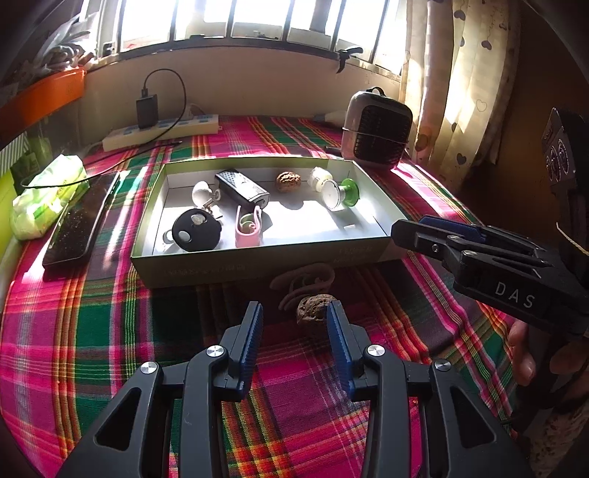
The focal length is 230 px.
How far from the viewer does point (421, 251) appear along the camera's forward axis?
12.6cm

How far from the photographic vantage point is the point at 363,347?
8.0 centimetres

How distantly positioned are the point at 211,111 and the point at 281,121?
18.2cm

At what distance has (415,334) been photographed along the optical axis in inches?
6.33

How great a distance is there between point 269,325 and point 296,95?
58.7 cm

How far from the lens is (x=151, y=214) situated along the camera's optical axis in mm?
172

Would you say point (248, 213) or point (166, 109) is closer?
point (248, 213)

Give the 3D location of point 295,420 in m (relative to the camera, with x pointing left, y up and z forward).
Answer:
(0.000, -0.103, 0.108)

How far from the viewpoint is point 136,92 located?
1.113 ft

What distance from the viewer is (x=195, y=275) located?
151 mm

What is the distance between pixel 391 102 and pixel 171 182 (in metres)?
0.347

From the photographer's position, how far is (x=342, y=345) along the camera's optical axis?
0.083 meters

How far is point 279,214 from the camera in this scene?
23.3 cm

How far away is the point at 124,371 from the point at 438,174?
110.7 cm

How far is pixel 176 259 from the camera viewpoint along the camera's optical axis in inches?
5.26

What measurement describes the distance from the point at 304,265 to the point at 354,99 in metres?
0.292

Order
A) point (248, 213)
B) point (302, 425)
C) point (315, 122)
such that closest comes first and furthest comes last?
point (302, 425) → point (248, 213) → point (315, 122)

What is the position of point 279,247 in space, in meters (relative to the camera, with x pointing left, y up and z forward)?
(0.010, 0.002, 0.153)

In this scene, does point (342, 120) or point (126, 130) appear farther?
point (342, 120)

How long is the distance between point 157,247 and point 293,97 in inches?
21.18

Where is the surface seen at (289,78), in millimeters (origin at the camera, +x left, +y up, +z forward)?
(13, 443, 465)

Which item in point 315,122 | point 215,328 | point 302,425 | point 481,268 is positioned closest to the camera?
point 481,268

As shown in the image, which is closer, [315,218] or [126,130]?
[315,218]
